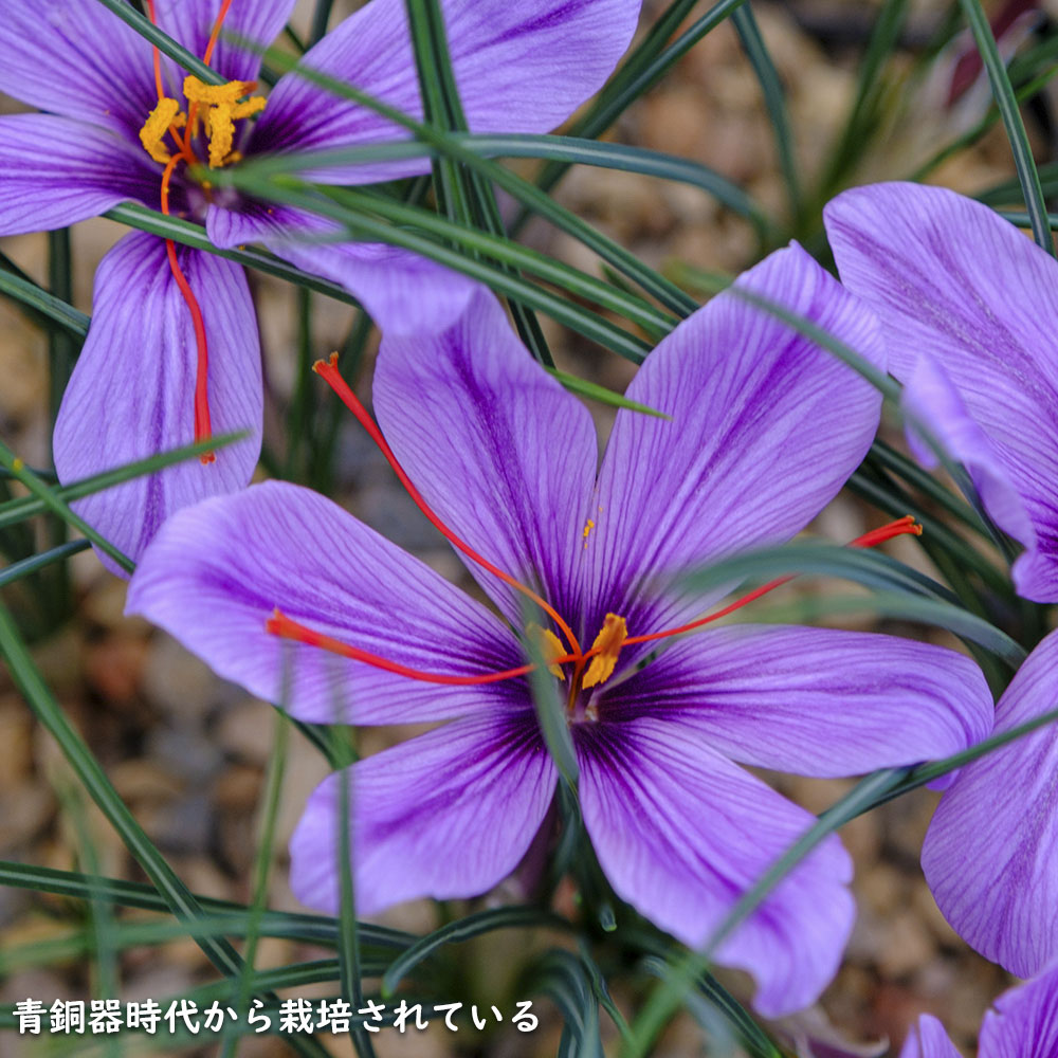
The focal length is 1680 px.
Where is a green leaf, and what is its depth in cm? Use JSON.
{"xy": [870, 573], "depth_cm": 14.2}
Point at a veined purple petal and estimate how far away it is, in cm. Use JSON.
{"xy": [325, 597], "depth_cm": 14.7}
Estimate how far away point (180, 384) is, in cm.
15.8
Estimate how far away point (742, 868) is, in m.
0.139
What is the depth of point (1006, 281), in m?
0.159
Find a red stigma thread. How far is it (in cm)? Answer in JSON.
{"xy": [385, 663], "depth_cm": 14.6}
